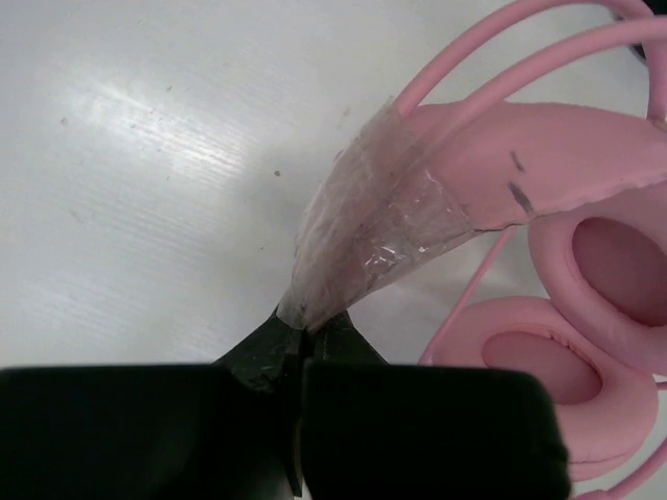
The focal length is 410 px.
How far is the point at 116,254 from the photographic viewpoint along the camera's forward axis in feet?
0.86

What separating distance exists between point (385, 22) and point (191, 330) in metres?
0.24

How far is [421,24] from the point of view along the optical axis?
27.1 centimetres

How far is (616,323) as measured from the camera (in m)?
0.19

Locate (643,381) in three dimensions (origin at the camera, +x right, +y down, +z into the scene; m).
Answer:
(0.147, 0.061, 0.191)

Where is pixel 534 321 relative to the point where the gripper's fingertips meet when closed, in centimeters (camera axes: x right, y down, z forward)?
(11.3, 1.9, 6.8)

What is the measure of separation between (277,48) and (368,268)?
21.4cm

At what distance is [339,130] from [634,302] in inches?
7.51

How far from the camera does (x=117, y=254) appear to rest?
26.1cm

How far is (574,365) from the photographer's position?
20.7 cm

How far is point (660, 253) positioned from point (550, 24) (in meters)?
0.21

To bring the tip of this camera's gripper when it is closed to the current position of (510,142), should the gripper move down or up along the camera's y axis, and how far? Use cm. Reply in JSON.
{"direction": "up", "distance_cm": 4.7}

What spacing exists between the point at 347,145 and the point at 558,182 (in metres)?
0.18

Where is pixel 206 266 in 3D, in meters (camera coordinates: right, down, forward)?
(-0.084, 0.008, 0.272)

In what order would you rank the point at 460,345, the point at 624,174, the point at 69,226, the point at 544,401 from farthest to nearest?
the point at 69,226 > the point at 460,345 > the point at 624,174 > the point at 544,401

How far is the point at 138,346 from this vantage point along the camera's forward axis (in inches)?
10.76

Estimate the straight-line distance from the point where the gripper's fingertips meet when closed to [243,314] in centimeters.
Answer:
14.6

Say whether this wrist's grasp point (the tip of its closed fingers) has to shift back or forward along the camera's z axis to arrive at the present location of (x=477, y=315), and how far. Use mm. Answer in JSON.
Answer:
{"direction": "forward", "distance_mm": 77}

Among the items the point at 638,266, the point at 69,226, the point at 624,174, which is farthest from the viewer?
the point at 69,226

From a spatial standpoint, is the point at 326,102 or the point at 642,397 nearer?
the point at 642,397

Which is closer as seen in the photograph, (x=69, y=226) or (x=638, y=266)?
(x=638, y=266)

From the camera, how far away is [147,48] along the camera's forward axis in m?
0.24

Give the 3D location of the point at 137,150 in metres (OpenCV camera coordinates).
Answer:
(-0.122, -0.064, 0.253)

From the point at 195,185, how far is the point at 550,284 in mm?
216

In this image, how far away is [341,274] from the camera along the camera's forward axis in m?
0.10

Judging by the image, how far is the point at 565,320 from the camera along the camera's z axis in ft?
0.70

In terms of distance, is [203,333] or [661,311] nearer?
[661,311]
